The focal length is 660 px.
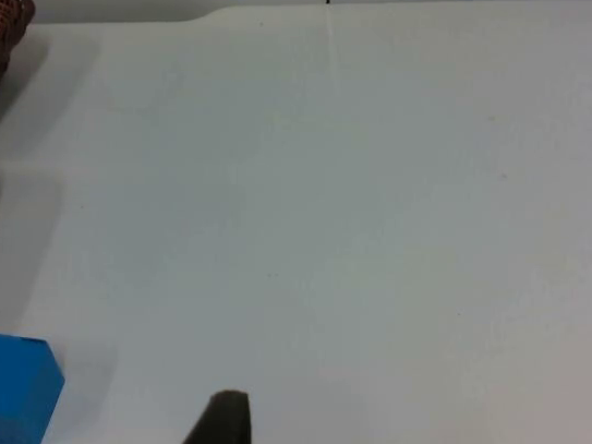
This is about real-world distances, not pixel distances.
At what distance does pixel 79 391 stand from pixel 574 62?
54.8 centimetres

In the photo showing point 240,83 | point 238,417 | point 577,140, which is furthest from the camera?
point 240,83

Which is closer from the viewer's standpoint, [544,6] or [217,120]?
[217,120]

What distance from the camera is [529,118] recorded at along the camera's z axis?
613 millimetres

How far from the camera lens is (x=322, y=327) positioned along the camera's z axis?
17.97 inches

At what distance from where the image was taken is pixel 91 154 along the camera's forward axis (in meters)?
0.572

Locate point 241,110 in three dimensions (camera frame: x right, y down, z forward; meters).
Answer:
(-0.050, -0.102, 0.615)

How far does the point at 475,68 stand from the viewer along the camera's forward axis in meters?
0.663

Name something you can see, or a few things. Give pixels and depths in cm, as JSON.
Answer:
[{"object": "worktop", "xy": [391, 215], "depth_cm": 52.9}]

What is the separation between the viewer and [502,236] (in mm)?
516

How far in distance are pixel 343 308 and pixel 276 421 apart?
3.87 inches

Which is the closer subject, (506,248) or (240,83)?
(506,248)

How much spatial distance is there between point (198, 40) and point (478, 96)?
28.2 cm

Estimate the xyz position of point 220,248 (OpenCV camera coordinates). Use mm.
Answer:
(-57, 20, 504)

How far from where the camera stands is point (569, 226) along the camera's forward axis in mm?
524

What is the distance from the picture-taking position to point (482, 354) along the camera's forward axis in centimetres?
44.5

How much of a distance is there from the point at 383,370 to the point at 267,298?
9.6 cm

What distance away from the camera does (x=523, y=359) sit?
44.3 cm
